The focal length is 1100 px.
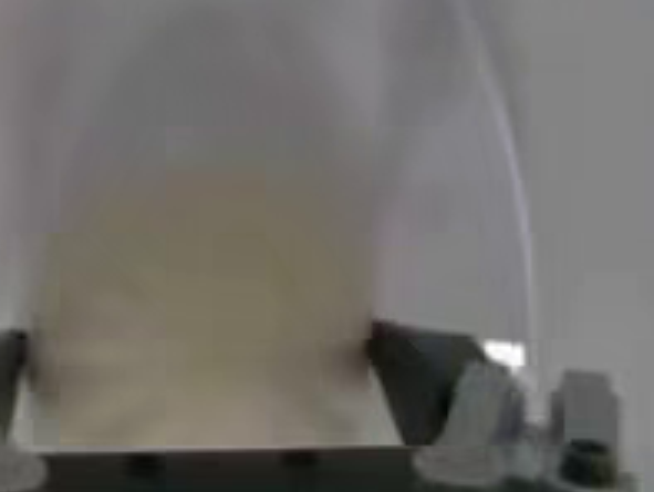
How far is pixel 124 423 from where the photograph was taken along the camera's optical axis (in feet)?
0.792

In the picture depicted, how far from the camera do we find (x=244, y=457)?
6.79 inches

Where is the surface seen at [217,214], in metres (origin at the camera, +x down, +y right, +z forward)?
(-0.007, -0.025, 0.243)

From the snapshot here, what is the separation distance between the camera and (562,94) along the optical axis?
291 millimetres

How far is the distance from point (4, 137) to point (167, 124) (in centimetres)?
3.8

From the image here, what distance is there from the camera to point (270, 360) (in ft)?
0.801

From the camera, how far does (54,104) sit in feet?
0.805

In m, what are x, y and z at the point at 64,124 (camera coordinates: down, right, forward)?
(-0.028, -0.061, 0.246)

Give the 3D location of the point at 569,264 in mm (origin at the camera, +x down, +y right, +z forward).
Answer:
(4, 61, 295)

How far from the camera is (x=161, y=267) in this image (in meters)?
0.240

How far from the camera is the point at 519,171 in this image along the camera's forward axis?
26.5cm

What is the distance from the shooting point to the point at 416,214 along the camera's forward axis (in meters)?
0.268

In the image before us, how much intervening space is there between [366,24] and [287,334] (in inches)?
2.89

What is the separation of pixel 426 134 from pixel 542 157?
4.2cm

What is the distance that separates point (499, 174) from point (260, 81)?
6.0 cm

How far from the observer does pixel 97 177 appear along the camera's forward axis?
0.817 ft
